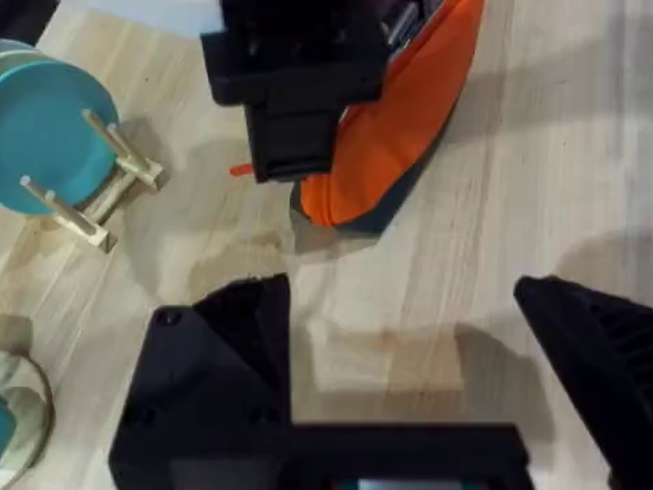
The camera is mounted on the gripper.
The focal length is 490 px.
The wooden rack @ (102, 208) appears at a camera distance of 39.2 centimetres.
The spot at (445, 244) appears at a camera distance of 36.8 centimetres.
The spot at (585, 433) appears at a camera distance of 31.2 centimetres.
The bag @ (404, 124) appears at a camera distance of 33.3 centimetres.
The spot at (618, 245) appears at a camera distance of 35.8 centimetres.
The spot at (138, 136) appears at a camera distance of 42.9 centimetres.
